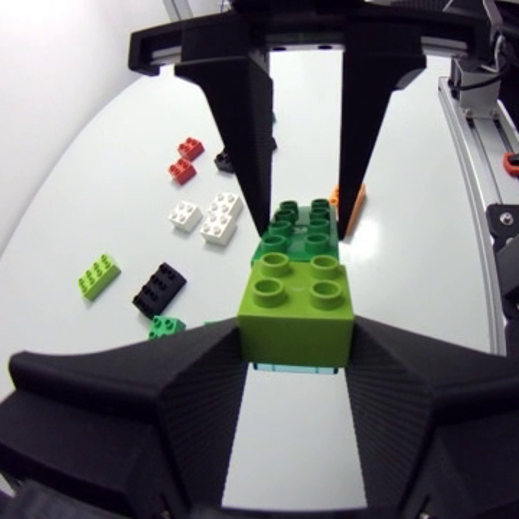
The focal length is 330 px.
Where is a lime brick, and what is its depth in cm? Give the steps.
Pixel: (297, 307)
Opposite edges: (240, 306), (352, 313)
Span in pixels = √((352 − 240)² + (313 − 306)²) = 112 px
Actual span ≈ 3.1 cm
Depth = focal length × actual span ÷ span in pixels = 330 × 3.1 ÷ 112 = 9.1 cm
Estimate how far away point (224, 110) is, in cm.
11.7
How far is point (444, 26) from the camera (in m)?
0.106
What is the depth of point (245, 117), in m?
0.118
